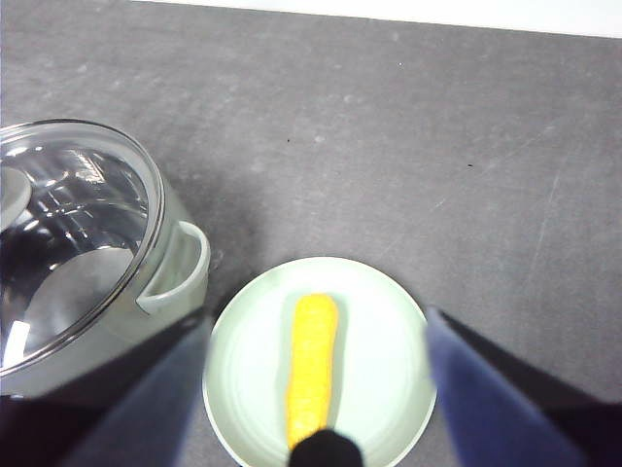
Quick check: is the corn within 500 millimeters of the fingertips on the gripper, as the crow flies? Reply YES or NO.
YES
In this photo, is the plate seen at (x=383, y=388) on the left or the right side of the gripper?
right
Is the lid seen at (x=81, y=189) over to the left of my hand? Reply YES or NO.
YES
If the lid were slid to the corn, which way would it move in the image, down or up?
down
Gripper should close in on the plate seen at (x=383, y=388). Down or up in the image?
down
